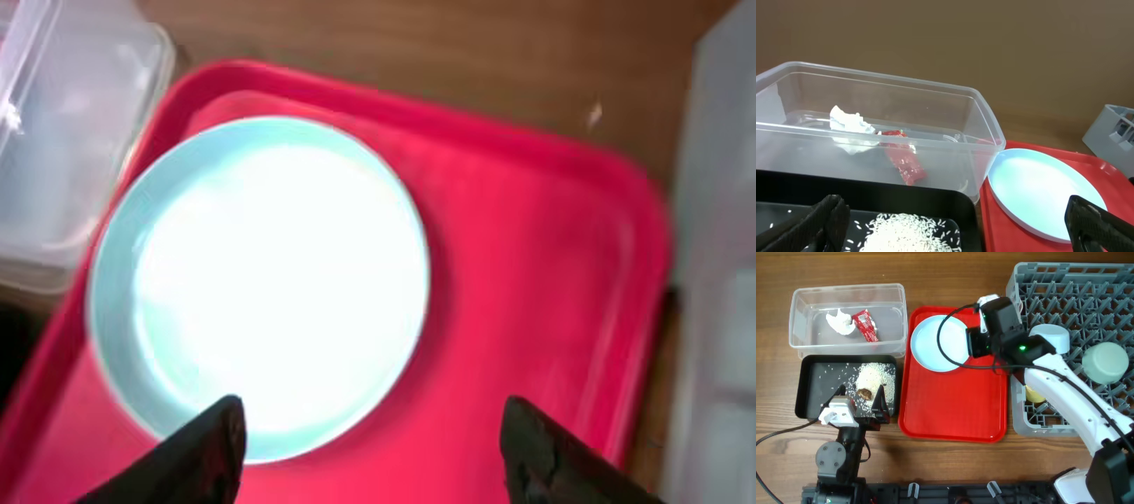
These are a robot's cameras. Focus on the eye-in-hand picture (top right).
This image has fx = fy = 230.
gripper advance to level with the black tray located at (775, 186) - 11.9 cm.
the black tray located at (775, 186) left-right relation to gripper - Left.
